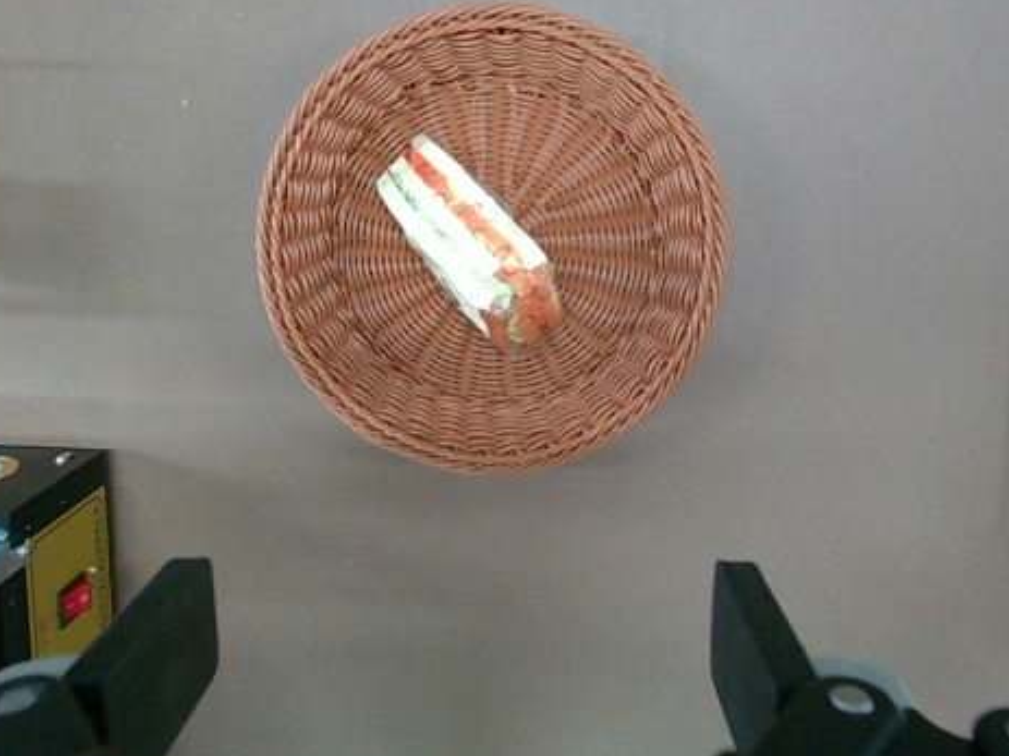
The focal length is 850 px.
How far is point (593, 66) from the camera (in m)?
0.523
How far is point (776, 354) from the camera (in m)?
0.591
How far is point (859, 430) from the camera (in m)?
0.599
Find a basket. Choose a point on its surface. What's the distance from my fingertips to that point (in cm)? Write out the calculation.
Where the fingertips would meet: at (470, 574), depth: about 16.3 cm
Basket: at (661, 140), depth: about 53.3 cm
Forward = object depth - fingertip depth = 53.3 - 16.3 = 37.0 cm
Right of the fingertips: about 9.3 cm
Down from the fingertips: about -15.5 cm
Straight-line distance = sqrt(forward^2 + right^2 + down^2) = sqrt(37.0^2 + 9.3^2 + (-15.5)^2) = 41.2 cm
